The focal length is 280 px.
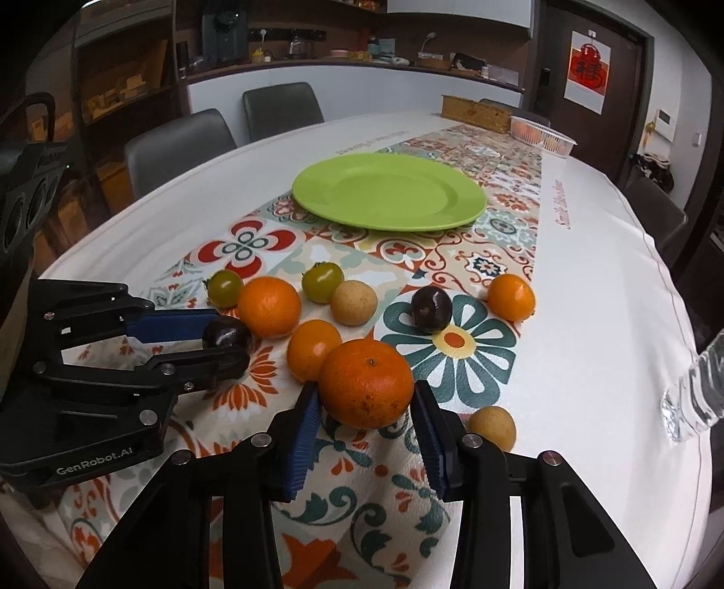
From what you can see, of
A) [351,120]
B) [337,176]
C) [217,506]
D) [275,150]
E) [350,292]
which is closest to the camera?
[217,506]

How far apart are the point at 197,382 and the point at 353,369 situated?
68mm

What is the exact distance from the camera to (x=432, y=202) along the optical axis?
28.6cm

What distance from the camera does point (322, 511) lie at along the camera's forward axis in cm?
10.4

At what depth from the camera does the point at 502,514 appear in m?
0.05

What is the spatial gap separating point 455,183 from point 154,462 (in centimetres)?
39.3

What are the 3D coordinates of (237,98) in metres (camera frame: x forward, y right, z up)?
(0.765, -0.502, 0.830)

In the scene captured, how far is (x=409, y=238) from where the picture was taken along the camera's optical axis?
0.25m

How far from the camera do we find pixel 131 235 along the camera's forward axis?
268mm

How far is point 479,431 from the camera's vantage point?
11.3 centimetres

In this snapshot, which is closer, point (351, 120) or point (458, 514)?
point (458, 514)

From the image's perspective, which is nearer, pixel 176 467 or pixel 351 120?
pixel 176 467

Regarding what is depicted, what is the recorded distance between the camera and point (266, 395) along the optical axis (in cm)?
14.3

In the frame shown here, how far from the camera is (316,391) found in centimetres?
11.2

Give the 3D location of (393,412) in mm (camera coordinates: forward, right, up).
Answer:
(106, 11, -40)

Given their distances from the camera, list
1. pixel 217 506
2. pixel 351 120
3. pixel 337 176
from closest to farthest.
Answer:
pixel 217 506 < pixel 337 176 < pixel 351 120

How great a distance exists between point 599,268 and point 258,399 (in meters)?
0.36

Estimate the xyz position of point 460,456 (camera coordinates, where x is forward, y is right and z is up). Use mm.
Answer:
(73, 29, -44)

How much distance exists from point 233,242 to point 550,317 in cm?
28.7

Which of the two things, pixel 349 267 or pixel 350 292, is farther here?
pixel 349 267

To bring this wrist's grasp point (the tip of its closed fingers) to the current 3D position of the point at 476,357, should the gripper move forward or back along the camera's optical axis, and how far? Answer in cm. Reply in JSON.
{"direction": "forward", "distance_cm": 3.3}

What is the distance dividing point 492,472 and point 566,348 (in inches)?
6.22

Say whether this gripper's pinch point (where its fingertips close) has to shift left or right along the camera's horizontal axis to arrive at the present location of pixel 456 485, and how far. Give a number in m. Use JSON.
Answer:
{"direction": "right", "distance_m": 0.024}

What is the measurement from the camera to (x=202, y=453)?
0.381 ft

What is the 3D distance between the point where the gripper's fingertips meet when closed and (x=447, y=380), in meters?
0.05

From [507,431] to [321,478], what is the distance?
0.09 m

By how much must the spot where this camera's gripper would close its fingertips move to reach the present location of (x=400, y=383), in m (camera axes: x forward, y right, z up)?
(-0.021, 0.012, 0.008)
